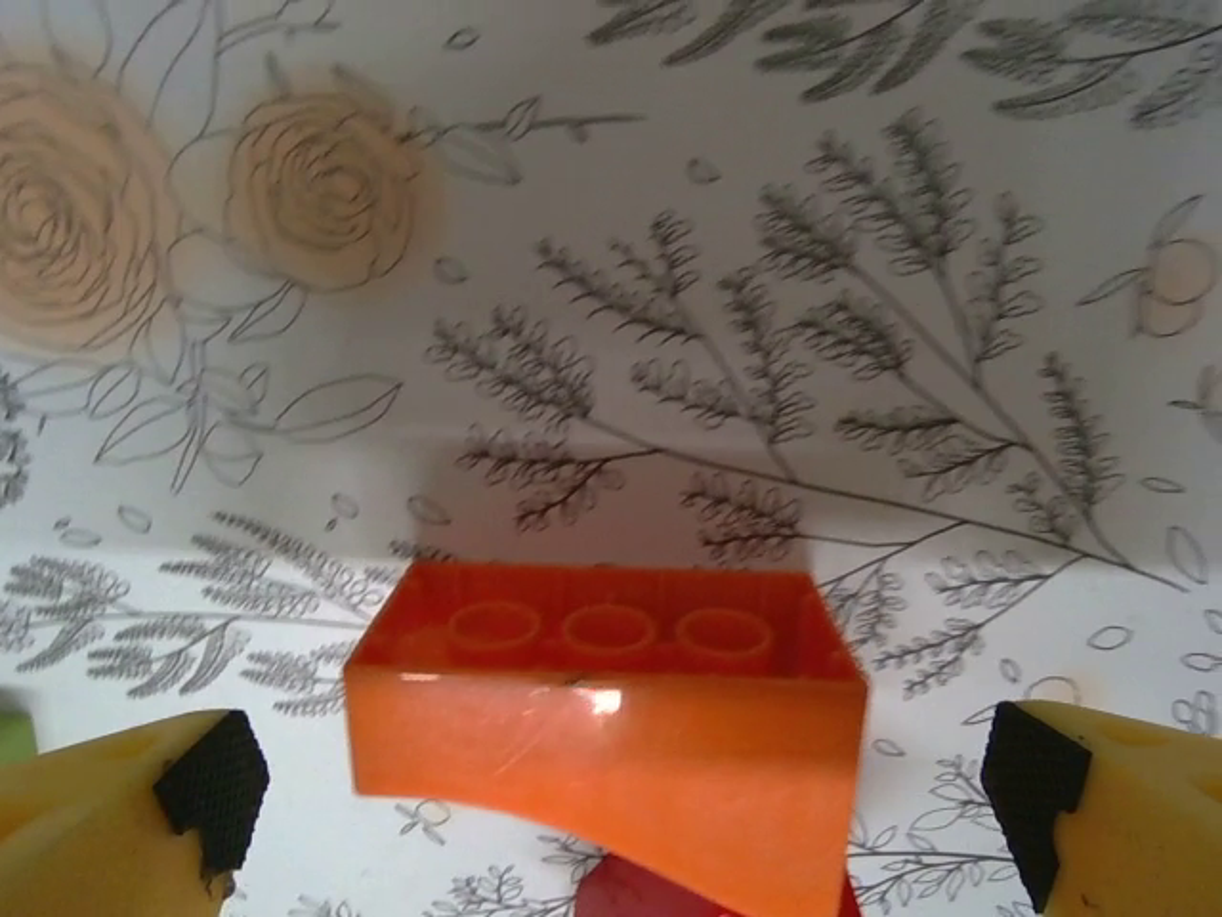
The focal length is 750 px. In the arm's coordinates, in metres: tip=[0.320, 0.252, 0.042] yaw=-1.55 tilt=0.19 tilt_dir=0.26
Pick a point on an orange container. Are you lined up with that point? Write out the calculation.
Orange container: at (659, 715)
Where the gripper would land: (626, 742)
Error right in the picture ≈ 0.004 m
Error up in the picture ≈ 0.005 m
Picture right, in the arm's axes = (cos(yaw), sin(yaw)) = (cos(-1.55), sin(-1.55)) = (0.021, -1.000)
Picture up, in the arm's axes = (-sin(yaw), cos(yaw)) = (1.000, 0.021)
Move = error right * picture right + error up * picture up = 0.004 * (0.021, -1.000) + 0.005 * (1.000, 0.021) = (0.005, -0.004) m
Target = tip + move = (0.320, 0.252) + (0.005, -0.004) = (0.325, 0.248) m
Distance to move = sqrt(0.005^2 + (-0.004)^2) = 0.006 m
Lined up (within 0.02 m)? 0.006 < 0.02, so yes
